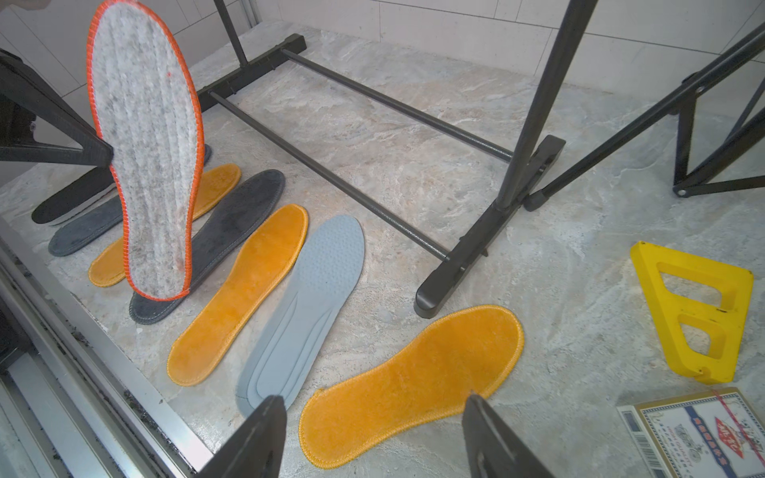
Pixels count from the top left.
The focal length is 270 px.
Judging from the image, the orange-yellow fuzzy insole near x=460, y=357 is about 241 mm long.
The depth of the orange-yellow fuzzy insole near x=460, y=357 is 268 mm.
